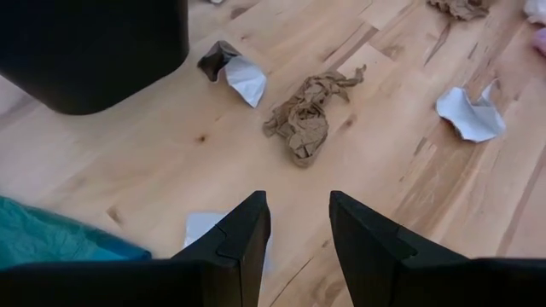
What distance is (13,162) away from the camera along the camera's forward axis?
0.753ft

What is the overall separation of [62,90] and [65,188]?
0.260 ft

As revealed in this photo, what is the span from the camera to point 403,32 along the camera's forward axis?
1.149 feet

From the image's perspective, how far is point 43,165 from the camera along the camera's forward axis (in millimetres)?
231

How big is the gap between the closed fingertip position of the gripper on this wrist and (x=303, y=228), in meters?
0.132

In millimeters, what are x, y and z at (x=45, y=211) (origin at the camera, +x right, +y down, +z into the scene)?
(-181, 43, 216)

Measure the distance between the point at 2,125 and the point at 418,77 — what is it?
42.0cm

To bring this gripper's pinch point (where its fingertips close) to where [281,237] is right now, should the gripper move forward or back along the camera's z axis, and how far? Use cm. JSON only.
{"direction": "forward", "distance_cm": 12.0}

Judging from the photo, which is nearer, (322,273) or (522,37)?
(322,273)

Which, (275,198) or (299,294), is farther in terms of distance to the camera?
(275,198)

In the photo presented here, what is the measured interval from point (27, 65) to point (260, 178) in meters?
0.185

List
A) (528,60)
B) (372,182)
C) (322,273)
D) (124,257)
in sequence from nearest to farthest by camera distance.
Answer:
1. (124,257)
2. (322,273)
3. (372,182)
4. (528,60)

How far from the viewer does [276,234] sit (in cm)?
23.0

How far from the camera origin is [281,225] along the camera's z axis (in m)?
0.233

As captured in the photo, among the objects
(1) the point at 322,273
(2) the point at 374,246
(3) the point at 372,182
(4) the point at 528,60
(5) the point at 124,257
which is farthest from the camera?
(4) the point at 528,60

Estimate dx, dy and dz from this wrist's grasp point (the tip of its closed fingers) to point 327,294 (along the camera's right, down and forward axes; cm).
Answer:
(3.0, 8.9, 10.6)

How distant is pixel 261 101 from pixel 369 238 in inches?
9.01

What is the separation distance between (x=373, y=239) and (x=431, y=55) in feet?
1.147

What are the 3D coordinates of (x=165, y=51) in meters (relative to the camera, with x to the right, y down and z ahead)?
(-0.103, -0.098, 0.257)

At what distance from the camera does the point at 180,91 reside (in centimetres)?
27.6

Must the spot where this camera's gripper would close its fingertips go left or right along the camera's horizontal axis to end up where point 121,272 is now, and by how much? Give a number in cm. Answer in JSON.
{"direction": "left", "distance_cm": 2.9}

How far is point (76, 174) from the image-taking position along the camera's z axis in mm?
231

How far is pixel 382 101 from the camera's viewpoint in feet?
0.985

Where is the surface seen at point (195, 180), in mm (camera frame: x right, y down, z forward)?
(-69, 21, 241)

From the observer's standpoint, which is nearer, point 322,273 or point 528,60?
point 322,273

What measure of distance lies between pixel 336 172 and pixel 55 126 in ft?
0.851

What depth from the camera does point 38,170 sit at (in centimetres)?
22.9
